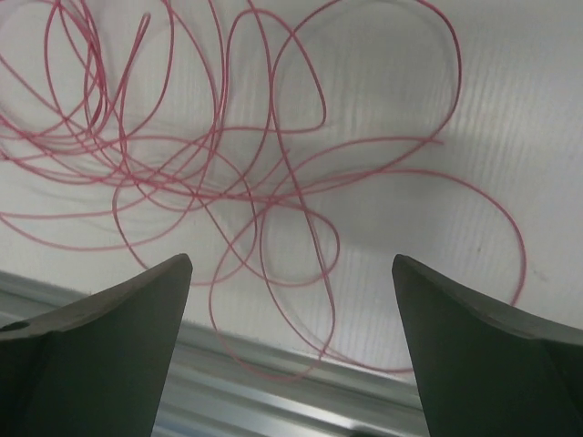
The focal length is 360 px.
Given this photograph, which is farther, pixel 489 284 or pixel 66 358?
pixel 489 284

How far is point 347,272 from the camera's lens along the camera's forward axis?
8.13 inches

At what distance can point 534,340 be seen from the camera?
0.064 meters

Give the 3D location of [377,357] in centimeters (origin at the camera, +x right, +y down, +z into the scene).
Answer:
(4.9, 8.5, 22.0)

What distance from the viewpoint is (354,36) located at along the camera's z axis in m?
0.169

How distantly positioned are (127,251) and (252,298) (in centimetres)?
9.1

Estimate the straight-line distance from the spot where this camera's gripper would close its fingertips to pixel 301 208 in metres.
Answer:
0.057

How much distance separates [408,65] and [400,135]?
0.032 metres

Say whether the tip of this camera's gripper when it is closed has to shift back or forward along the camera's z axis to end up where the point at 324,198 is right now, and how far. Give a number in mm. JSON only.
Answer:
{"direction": "forward", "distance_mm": 47}

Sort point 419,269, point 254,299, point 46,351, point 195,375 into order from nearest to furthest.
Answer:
1. point 46,351
2. point 419,269
3. point 254,299
4. point 195,375

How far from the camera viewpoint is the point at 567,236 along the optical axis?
0.175 meters

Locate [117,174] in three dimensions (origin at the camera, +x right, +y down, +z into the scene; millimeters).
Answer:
(-112, -28, 220)

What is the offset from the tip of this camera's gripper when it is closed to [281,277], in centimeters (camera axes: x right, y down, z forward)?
(-0.8, 1.8, 6.7)

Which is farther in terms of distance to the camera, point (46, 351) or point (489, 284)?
point (489, 284)

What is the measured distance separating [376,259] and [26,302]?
27.0 cm

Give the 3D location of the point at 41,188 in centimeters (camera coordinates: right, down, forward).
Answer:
(-17.2, -2.1, 23.7)

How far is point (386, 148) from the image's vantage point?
0.593 feet

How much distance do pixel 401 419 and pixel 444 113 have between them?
182mm

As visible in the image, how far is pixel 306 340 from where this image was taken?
223mm

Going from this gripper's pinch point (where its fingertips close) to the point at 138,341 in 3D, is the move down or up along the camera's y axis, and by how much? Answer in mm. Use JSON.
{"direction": "down", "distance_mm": 18}

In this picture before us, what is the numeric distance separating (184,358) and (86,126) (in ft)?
0.549

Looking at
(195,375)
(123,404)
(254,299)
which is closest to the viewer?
(123,404)

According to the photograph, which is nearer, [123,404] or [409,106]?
[123,404]

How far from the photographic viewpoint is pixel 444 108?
0.170 metres

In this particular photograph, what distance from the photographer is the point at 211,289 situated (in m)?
0.231

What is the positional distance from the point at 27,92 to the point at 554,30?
28.1cm

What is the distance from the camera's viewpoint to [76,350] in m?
0.073
